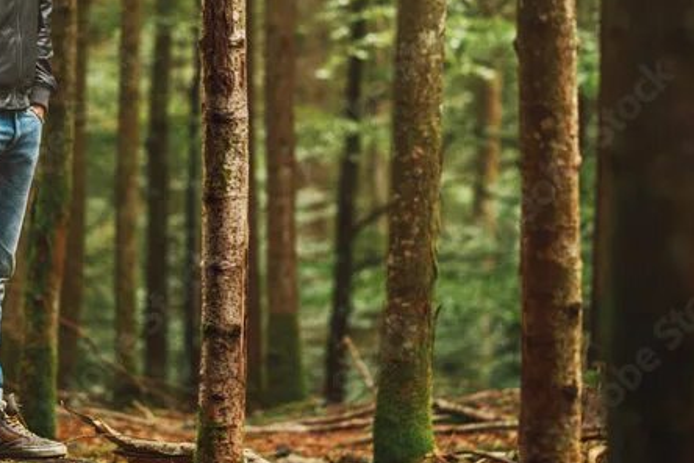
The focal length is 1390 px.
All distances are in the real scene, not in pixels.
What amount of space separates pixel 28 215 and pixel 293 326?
226 inches

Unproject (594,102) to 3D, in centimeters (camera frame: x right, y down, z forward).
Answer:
(308, -162, 1773)

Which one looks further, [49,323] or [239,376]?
[49,323]

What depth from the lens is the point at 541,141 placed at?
4.39m

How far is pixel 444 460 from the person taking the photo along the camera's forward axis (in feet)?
30.7

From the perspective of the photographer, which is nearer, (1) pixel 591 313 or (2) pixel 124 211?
(1) pixel 591 313

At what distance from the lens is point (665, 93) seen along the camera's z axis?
3.30m

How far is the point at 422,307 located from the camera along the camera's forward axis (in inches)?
360

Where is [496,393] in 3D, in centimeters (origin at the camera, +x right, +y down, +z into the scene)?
(148, 161, 1436)

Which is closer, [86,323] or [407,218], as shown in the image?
[407,218]

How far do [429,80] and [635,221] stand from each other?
573 cm

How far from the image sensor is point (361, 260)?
25.2 m

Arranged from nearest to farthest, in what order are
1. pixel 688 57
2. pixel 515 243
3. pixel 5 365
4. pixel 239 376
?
pixel 688 57, pixel 239 376, pixel 5 365, pixel 515 243

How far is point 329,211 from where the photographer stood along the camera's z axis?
29401mm

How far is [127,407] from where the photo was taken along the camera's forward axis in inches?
571

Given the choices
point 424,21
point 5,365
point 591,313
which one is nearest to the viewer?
point 424,21

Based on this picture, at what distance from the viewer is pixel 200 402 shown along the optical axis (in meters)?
4.77

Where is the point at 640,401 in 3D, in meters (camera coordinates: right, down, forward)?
(0.69, 0.40, 3.43)

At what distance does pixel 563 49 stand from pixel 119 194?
40.6 feet

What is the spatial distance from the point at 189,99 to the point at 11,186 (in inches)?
595

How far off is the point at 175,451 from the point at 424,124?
8.85 feet

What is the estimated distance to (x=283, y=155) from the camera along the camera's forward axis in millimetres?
15197

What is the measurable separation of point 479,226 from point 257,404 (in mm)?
8366
